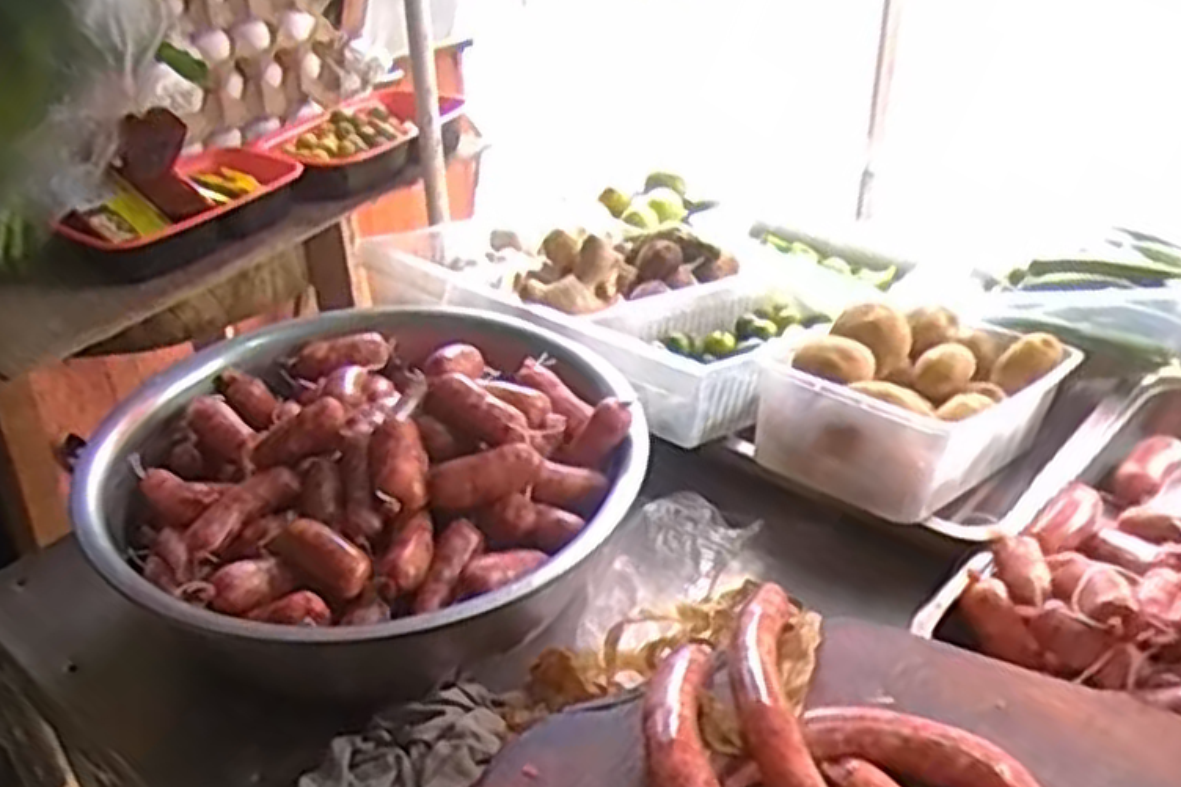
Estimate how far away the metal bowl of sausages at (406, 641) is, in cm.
73.8
